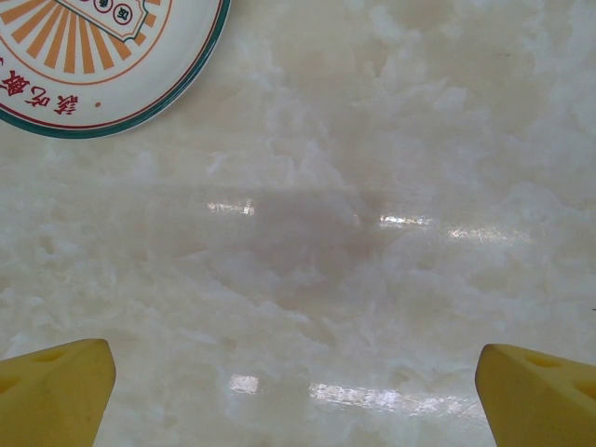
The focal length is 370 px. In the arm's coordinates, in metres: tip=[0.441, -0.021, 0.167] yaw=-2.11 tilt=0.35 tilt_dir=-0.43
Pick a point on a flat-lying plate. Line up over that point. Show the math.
Flat-lying plate: pixel (94, 56)
Spot straight below the gripper: (303, 255)
Error right in the picture ≈ -0.134 m
Error up in the picture ≈ 0.127 m
Picture right, in the arm's axes = (cos(yaw), sin(yaw)) = (cos(-2.11), sin(-2.11)) = (-0.513, -0.858)
Picture up, in the arm's axes = (-sin(yaw), cos(yaw)) = (0.858, -0.513)
Move = error right × picture right + error up × picture up = -0.134 × (-0.513, -0.858) + 0.127 × (0.858, -0.513) = (0.178, 0.050) m
Target = tip + move = (0.441, -0.021) + (0.178, 0.050) = (0.619, 0.029) m
Distance to move = √(0.178² + 0.050²) = 0.185 m
Lined up before moving (within 0.02 m)? 0.185 ≥ 0.02, so no
